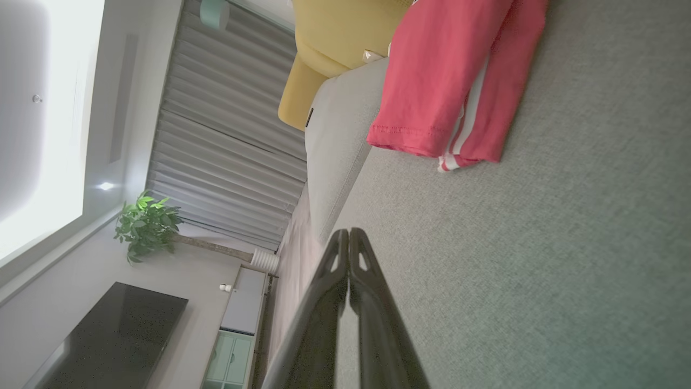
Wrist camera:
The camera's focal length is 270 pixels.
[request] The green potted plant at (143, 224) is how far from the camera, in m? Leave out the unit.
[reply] 3.01
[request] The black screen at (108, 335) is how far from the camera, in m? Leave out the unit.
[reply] 2.17
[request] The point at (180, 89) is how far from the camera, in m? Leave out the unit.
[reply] 3.37
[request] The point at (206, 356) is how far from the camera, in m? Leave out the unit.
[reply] 2.47
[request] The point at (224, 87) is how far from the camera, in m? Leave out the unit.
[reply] 3.41
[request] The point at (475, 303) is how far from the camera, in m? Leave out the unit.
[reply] 0.16
